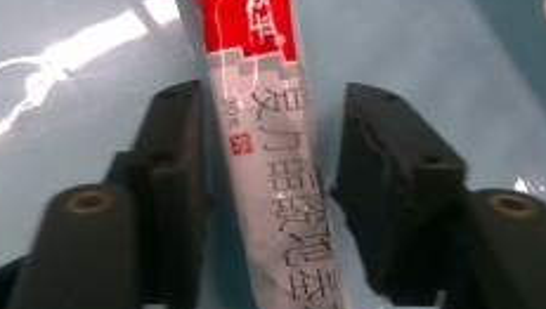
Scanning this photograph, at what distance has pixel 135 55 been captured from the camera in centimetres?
10.6

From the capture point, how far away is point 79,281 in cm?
5.7

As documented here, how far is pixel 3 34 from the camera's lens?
100mm

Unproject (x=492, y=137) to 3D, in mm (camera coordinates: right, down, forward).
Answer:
(51, -4, 123)

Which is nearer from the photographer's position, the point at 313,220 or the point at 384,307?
the point at 313,220

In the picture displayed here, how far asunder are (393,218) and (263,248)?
0.079ft

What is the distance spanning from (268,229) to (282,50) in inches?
1.24

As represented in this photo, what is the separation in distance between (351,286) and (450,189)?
46 millimetres

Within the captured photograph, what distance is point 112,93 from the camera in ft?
0.344

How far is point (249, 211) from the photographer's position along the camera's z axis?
0.299ft

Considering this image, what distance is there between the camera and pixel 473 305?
0.234 feet

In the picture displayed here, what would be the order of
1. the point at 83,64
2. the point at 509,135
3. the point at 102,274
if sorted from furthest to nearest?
1. the point at 509,135
2. the point at 83,64
3. the point at 102,274

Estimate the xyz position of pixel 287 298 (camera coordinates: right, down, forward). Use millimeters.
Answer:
(2, 26, 91)

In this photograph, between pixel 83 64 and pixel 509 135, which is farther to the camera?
pixel 509 135

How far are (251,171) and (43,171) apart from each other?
4.5 cm

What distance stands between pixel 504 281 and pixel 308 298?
0.122 ft

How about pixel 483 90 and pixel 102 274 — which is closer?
pixel 102 274

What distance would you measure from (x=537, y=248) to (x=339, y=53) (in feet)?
0.204

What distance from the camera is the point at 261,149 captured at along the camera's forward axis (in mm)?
91

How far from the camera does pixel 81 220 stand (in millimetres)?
68

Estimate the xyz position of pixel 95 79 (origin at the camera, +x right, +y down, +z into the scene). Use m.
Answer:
(-0.037, -0.016, 0.104)

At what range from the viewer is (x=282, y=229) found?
0.298ft

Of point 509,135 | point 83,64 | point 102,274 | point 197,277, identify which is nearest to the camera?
point 102,274
